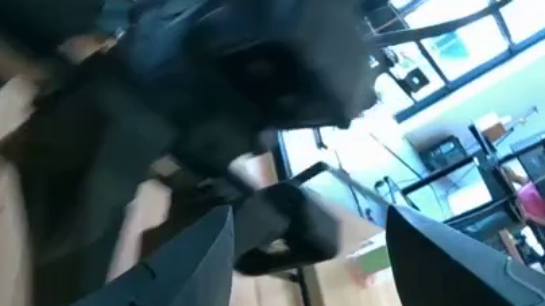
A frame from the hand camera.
Q: How far into the scene is the spot at pixel 306,244, counting from the camera?
A: 21 cm
Q: Check whether the distance from the camera to the spot at pixel 169,112 exceeds 6 cm.
A: yep
Q: Give the 3D distance separating the spot at pixel 306,244 and the spot at pixel 483,88.
A: 490 cm
Q: Calculate the distance from the spot at pixel 460,112 to the spot at pixel 499,212.
A: 149 cm
Q: How much distance separates the camera from the spot at pixel 483,88?
A: 453 cm
